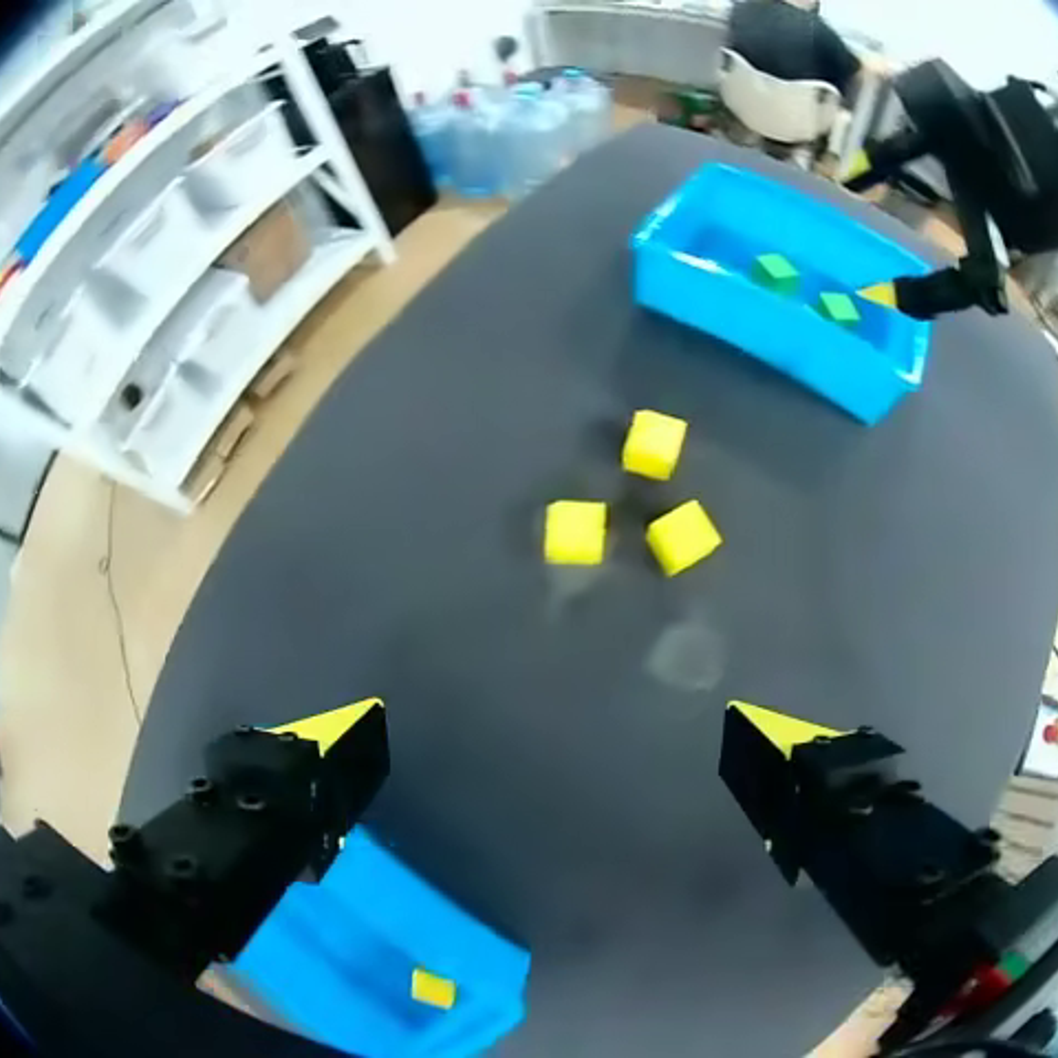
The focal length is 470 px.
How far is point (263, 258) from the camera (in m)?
1.037
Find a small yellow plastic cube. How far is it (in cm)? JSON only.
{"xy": [571, 519], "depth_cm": 27.1}
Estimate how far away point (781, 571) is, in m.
0.278
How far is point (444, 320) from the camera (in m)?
0.363
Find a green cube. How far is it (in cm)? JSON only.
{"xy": [774, 270], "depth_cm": 30.3}
